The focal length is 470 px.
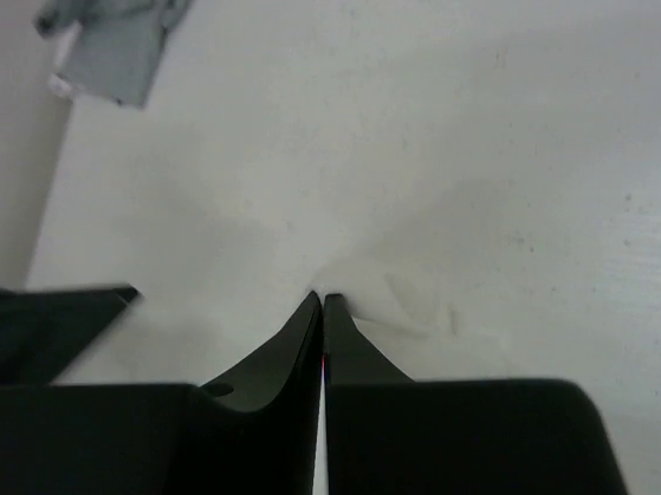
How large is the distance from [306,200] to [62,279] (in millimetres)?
378

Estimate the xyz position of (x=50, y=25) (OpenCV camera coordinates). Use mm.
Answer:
(-334, -265, 551)

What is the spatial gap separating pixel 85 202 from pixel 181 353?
0.893 feet

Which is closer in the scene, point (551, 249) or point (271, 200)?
point (551, 249)

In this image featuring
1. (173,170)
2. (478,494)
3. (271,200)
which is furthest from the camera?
(173,170)

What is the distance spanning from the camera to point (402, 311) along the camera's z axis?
11.43 inches

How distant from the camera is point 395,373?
0.279ft

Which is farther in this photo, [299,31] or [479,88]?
[299,31]

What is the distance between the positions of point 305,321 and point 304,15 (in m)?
0.357

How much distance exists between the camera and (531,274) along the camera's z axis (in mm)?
250

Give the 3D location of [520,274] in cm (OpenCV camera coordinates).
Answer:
(10.5, 1.5, 25.4)

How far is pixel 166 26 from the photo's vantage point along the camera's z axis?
51.3cm

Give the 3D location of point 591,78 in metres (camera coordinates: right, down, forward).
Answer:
(0.144, -0.093, 0.250)

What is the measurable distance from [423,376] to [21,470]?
10.37 inches

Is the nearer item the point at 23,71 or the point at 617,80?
the point at 617,80

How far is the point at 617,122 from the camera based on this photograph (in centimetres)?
23.8

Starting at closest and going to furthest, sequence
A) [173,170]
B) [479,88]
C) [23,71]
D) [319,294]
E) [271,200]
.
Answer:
[479,88], [319,294], [271,200], [173,170], [23,71]

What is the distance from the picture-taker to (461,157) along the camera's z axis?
0.287 metres

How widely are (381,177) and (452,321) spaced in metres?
0.110

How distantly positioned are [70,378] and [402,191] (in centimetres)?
43.0

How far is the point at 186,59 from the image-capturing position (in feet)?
1.615

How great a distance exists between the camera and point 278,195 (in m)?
0.374

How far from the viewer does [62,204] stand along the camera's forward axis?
60.4cm
